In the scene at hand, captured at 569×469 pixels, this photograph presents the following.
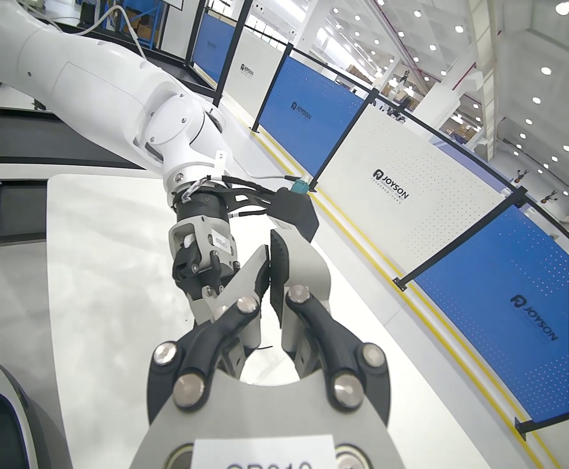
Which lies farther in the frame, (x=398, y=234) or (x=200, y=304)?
(x=398, y=234)

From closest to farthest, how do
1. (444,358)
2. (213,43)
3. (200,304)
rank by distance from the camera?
1. (200,304)
2. (444,358)
3. (213,43)

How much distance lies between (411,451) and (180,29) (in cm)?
281.1

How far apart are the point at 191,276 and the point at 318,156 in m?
1.781

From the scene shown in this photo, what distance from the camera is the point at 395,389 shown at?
1.361 feet

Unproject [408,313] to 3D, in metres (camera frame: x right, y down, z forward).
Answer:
(0.946, 0.631, 1.541)

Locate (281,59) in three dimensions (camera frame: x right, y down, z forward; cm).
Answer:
(3.3, -141.8, 180.7)

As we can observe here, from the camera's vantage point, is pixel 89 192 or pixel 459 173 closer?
pixel 89 192

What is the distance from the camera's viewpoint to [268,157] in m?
2.009

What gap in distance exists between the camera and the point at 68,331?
0.784ft

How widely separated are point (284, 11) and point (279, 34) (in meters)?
0.359

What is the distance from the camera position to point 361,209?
1691 millimetres

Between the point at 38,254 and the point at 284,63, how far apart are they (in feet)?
6.713

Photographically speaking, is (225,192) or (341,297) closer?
(225,192)

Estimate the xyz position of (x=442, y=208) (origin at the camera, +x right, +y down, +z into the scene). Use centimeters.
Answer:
(105.3, -11.4, 135.1)

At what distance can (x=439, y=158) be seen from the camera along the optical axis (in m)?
1.318

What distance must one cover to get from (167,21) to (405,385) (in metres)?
2.719

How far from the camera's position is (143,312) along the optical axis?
0.300 m

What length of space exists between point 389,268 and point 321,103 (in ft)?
4.595

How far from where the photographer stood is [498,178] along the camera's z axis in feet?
3.959

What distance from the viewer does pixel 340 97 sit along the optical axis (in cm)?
159.3

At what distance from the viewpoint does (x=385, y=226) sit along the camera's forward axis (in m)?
1.615

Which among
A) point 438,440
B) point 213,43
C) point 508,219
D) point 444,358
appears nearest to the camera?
point 438,440
